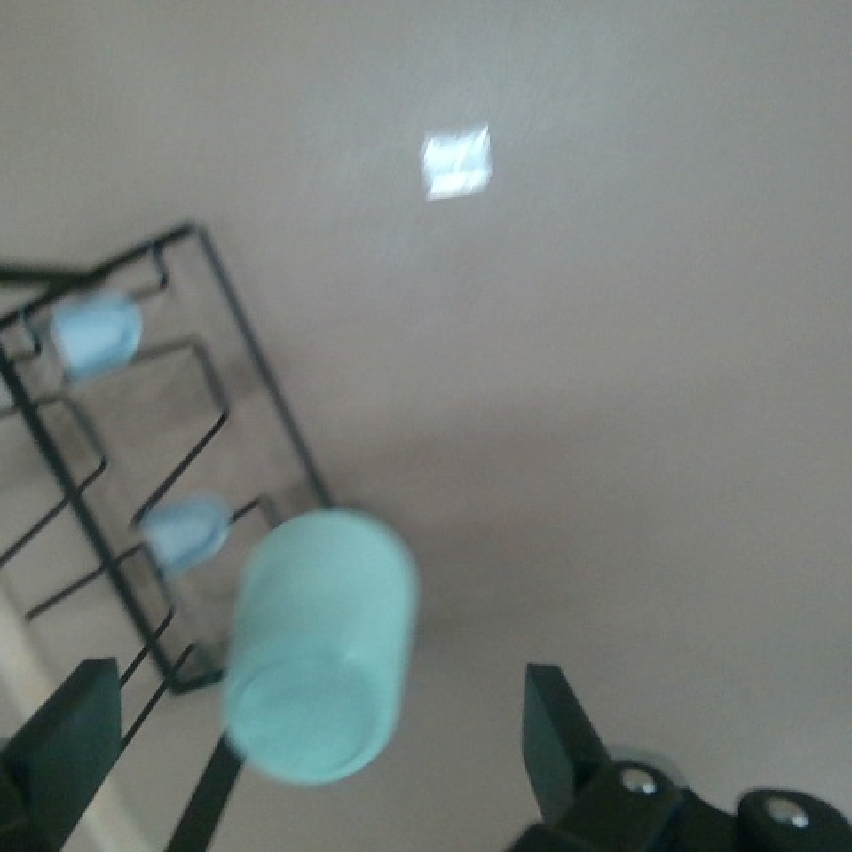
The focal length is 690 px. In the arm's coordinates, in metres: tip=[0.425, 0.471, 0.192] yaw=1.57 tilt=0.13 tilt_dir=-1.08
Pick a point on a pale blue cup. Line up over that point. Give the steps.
Pale blue cup: pixel (327, 599)
Where the gripper would land: (392, 475)
Offset right in the image ≈ -0.016 m
Offset up in the image ≈ -0.019 m
Image right, in the arm's axes = (cos(yaw), sin(yaw)) = (cos(1.57), sin(1.57)) = (0.001, 1.000)
Image up, in the arm's axes = (-sin(yaw), cos(yaw)) = (-1.000, 0.001)
Move = offset right · image right + offset up · image up = -0.016 · (0.001, 1.000) + (-0.019) · (-1.000, 0.001) = (0.019, -0.016) m
Target = tip + move = (0.425, 0.471) + (0.019, -0.016) = (0.444, 0.455) m
Distance to move = √(0.019² + (-0.016)²) = 0.025 m
Already lined up (within 0.02 m)? 0.025 ≥ 0.02, so no
